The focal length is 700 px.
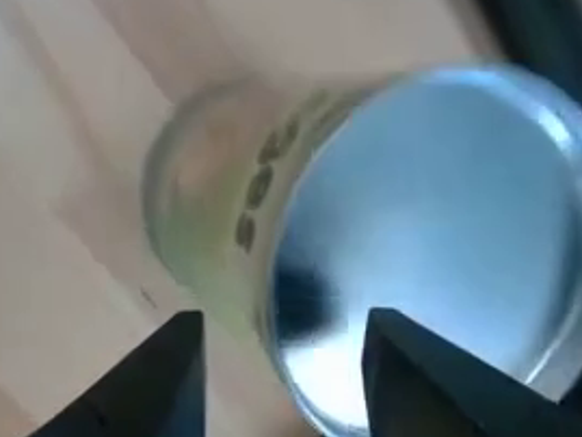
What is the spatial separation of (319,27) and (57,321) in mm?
118

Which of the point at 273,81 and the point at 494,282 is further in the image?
the point at 273,81

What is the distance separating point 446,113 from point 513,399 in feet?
0.21

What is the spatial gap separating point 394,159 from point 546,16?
134 mm

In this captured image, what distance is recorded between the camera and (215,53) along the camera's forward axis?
202mm

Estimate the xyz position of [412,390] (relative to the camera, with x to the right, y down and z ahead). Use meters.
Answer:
(0.015, 0.021, 0.087)

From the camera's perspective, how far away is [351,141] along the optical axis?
0.12 meters

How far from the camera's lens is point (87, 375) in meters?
0.20

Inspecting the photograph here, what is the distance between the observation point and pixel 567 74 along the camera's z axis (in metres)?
0.24

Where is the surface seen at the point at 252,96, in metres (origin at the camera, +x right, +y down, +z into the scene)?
(-0.012, -0.036, 0.207)

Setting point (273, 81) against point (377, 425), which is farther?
point (273, 81)

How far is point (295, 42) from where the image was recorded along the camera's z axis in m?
0.21

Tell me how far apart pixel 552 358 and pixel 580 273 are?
0.02m

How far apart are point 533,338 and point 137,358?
9.4 cm

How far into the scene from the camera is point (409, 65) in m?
0.23

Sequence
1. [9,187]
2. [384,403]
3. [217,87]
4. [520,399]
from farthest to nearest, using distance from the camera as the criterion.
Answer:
[217,87], [9,187], [384,403], [520,399]

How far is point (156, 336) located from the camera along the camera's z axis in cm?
9.0

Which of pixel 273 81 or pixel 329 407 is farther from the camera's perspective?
pixel 273 81

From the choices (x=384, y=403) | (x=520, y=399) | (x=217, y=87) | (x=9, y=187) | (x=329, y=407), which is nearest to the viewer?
(x=520, y=399)

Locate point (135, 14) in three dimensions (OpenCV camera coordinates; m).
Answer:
(-0.044, -0.057, 0.190)

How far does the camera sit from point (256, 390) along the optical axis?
223 millimetres

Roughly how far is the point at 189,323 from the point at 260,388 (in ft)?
0.44

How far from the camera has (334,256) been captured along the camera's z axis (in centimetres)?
12.8
